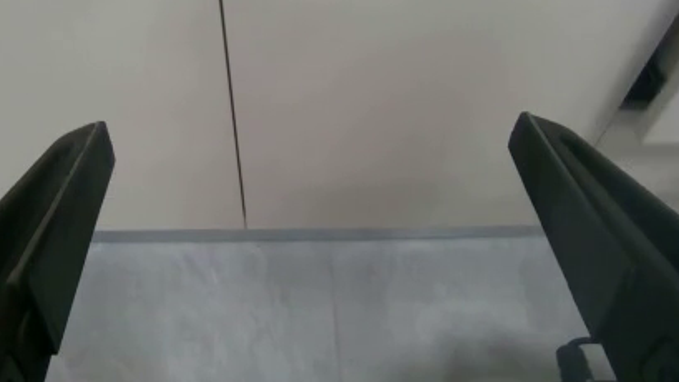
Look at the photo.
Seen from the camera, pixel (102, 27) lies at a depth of 16.7 inches.
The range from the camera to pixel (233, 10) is 16.9 inches.
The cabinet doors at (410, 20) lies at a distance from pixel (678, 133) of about 13.3 inches.
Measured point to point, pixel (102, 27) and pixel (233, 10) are 4.3 inches apart.
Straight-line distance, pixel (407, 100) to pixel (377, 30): 3.5 inches.
